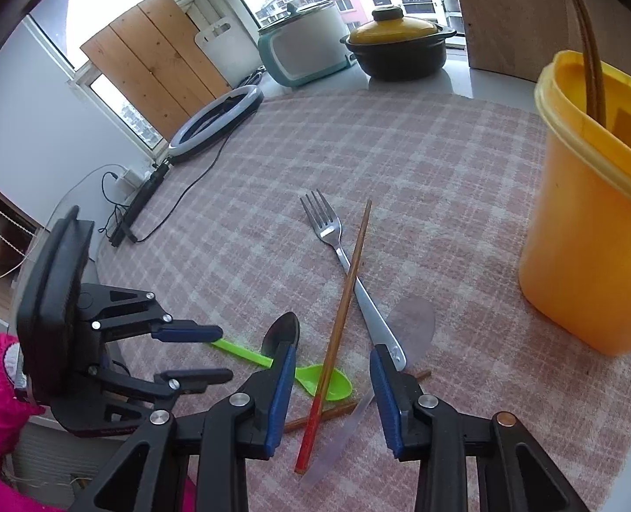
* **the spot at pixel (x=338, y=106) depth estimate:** 358mm
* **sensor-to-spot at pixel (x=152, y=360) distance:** 261mm
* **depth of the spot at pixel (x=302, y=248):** 245mm
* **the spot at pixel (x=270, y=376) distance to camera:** 88mm
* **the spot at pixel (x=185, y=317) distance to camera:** 269mm
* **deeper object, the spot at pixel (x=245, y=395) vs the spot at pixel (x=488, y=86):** The spot at pixel (x=488, y=86)
